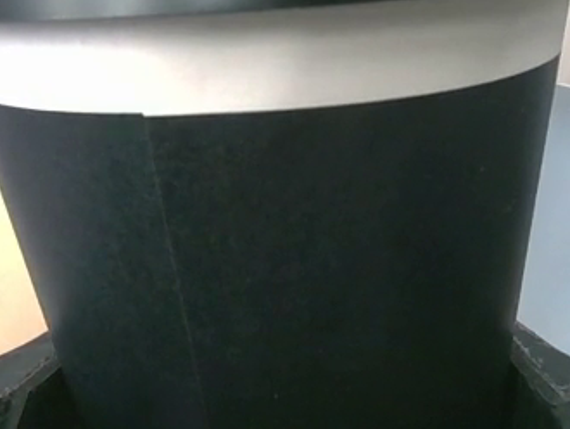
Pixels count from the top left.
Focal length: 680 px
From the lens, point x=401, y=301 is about 0.076 meters away.
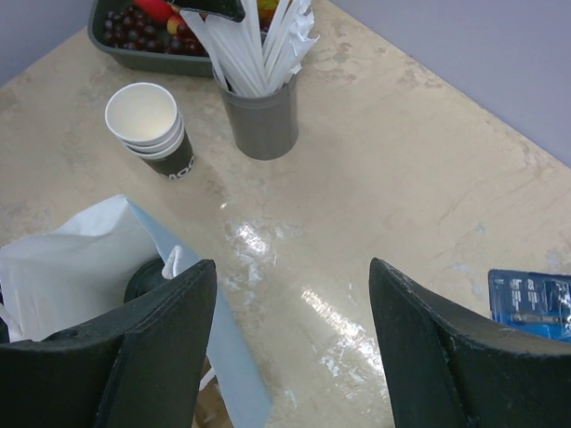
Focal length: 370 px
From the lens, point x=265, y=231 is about 0.551 meters away.
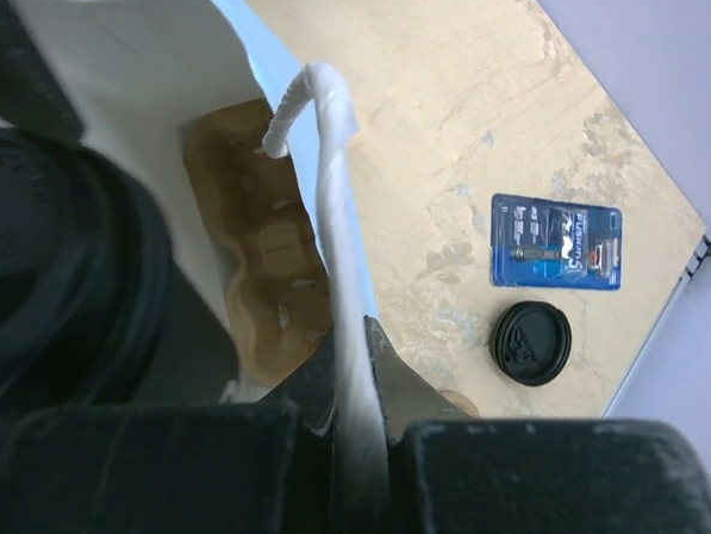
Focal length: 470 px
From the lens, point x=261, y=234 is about 0.381 meters away.
